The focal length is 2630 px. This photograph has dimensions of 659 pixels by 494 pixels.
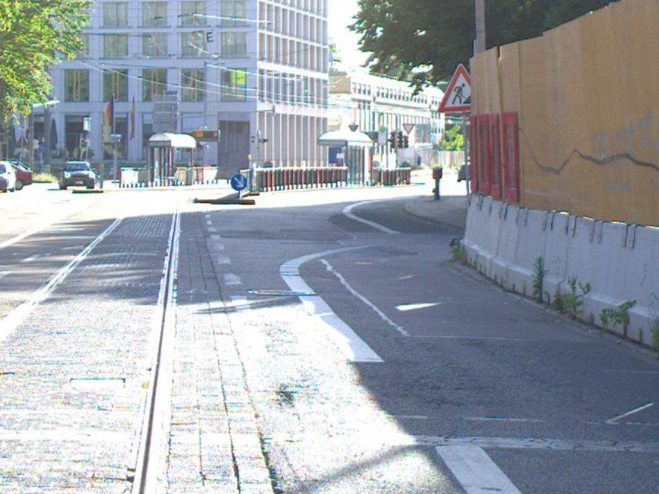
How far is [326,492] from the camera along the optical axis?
1193 centimetres

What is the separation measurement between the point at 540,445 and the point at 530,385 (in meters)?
3.71

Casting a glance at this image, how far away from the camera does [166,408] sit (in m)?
15.7

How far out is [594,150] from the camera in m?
28.2

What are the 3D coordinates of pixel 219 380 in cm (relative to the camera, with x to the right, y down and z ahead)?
(-73, 89, 1763)

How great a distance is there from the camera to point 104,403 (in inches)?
619

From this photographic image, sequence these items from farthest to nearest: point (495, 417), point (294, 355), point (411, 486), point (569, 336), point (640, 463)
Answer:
point (569, 336) → point (294, 355) → point (495, 417) → point (640, 463) → point (411, 486)

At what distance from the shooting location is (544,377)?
18510 millimetres

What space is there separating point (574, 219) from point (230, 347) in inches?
400

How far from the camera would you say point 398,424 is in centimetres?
1497

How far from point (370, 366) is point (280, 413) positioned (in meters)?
3.59

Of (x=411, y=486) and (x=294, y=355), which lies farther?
(x=294, y=355)

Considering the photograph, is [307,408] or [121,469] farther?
[307,408]

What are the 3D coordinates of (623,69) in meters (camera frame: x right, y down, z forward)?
(2.80, -1.68, 25.20)

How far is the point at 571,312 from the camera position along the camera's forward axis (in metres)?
27.3

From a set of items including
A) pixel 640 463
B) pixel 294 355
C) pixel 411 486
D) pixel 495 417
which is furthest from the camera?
pixel 294 355

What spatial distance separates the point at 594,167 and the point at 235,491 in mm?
16459

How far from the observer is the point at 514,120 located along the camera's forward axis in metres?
36.2

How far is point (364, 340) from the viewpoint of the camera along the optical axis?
21.4 m

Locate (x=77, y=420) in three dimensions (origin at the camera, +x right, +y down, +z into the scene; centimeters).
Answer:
(-142, 97, 1481)

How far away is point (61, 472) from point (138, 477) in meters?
0.38

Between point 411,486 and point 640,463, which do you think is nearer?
point 411,486

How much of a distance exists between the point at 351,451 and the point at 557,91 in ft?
58.7
